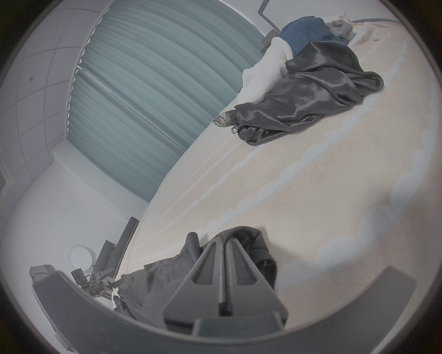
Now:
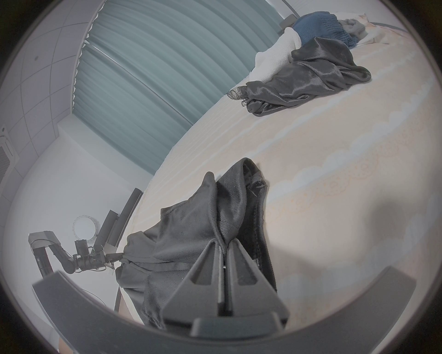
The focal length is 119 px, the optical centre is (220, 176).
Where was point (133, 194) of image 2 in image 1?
[129, 223]
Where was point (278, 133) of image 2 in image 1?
[283, 172]
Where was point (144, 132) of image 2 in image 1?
[137, 160]
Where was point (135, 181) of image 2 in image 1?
[131, 209]
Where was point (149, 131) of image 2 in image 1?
[142, 158]
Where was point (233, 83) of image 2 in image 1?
[222, 106]
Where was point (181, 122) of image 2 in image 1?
[174, 149]
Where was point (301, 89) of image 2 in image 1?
[305, 108]
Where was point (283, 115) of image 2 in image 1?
[286, 144]
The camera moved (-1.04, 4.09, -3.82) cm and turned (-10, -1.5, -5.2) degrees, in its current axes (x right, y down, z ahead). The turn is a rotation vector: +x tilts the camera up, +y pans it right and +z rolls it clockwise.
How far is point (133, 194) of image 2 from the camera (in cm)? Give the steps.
In image 1: (129, 223)
Lens distortion: too large to triangulate
Estimated depth ~ 202.2 cm
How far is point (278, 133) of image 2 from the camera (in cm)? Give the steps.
In image 1: (283, 172)
Lens distortion: too large to triangulate
Estimated depth ~ 14.6 cm
